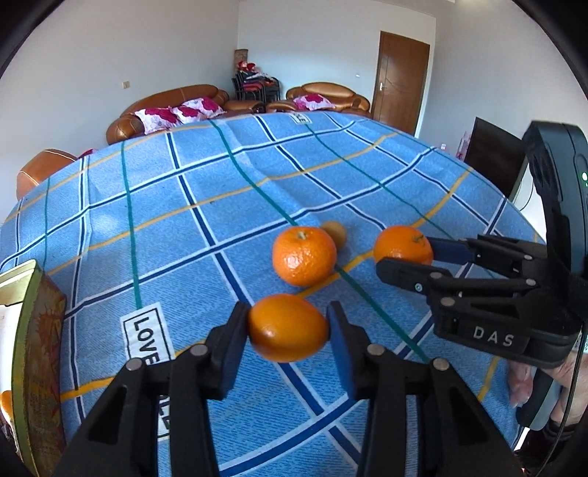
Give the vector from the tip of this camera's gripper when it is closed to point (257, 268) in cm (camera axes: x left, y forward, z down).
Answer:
(2.4, 4.6, -2.1)

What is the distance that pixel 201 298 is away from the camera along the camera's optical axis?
6.06 inches

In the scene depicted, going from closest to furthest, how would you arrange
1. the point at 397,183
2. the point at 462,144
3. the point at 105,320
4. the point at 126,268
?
the point at 105,320 → the point at 126,268 → the point at 397,183 → the point at 462,144

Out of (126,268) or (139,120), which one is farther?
(139,120)

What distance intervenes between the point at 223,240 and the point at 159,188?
141mm

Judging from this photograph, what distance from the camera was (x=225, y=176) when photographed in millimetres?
280

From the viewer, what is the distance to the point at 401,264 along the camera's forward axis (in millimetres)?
130

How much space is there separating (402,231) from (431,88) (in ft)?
14.392

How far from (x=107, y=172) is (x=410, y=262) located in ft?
1.222

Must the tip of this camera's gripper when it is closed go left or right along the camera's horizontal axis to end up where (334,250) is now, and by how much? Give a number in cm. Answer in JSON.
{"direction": "right", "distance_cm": 3.3}

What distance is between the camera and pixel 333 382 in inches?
4.50

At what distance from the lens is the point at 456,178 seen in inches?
10.18

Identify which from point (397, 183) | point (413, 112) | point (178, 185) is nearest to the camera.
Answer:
point (178, 185)

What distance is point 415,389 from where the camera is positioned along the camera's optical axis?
61mm

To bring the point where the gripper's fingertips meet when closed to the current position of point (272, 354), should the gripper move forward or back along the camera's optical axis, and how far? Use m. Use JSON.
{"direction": "back", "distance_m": 0.035}

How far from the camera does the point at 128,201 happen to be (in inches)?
9.06

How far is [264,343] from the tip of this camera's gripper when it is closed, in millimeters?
38

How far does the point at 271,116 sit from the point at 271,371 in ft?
1.253

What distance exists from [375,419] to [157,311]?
6.06 inches

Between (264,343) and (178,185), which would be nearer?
(264,343)

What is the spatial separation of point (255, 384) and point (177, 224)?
0.570ft

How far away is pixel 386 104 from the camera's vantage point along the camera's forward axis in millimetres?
3080

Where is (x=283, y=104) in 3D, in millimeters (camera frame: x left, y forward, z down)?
(61, 2751, -2112)

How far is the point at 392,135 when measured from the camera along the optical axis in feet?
1.131

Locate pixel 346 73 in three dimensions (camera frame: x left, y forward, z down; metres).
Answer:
(-1.006, 2.845, -3.036)

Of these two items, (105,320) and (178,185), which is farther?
(178,185)

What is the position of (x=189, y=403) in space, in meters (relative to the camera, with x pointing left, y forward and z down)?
(0.029, 0.050, 0.045)
